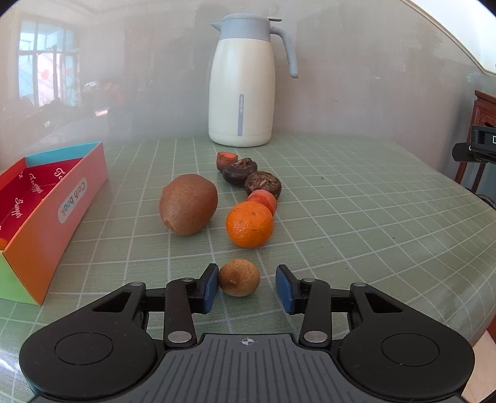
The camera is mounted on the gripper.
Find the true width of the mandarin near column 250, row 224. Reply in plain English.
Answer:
The width of the mandarin near column 250, row 224 is 3.8 centimetres.
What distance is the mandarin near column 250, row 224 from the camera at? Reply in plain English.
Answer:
The depth of the mandarin near column 250, row 224 is 17.5 centimetres.
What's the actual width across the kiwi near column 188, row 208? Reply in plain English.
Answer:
The kiwi near column 188, row 208 is approximately 4.9 centimetres in width.
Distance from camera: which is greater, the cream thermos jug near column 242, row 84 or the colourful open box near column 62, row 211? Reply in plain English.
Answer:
Ranking the cream thermos jug near column 242, row 84 and the colourful open box near column 62, row 211 by depth, the farther comes out as the cream thermos jug.
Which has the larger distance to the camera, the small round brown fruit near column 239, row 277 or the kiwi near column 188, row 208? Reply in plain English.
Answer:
Of the two, the small round brown fruit near column 239, row 277 and the kiwi near column 188, row 208, the farther is the kiwi.
